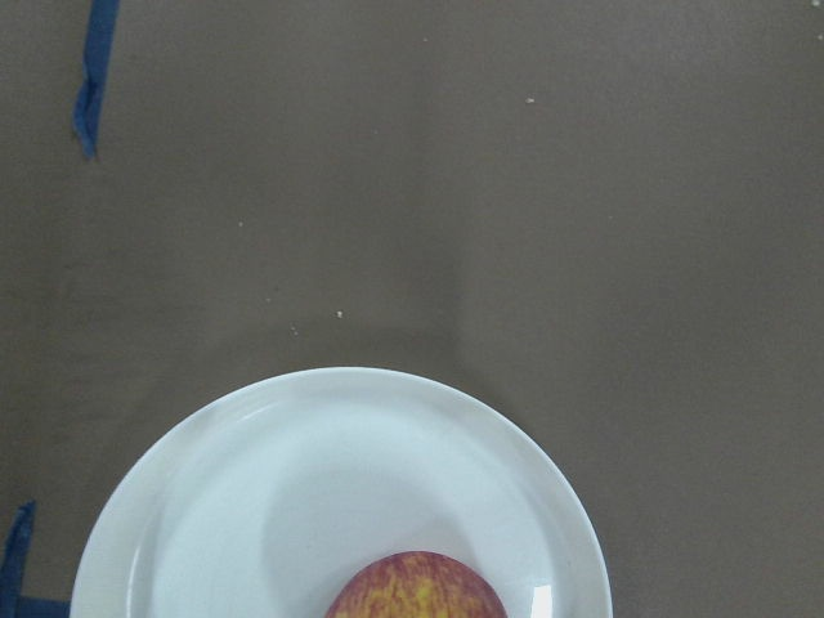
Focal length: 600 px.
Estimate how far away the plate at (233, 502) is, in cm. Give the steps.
Real span ≈ 15.5 cm
Opposite edges: (113, 492), (574, 492)
Span in the image = 574 - 113 = 461 px
Distance from the camera = focal length * real span / span in the image = 600 * 15.5 / 461 = 20.2 cm
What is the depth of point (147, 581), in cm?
21.5
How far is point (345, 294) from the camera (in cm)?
22.2
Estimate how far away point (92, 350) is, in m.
0.220
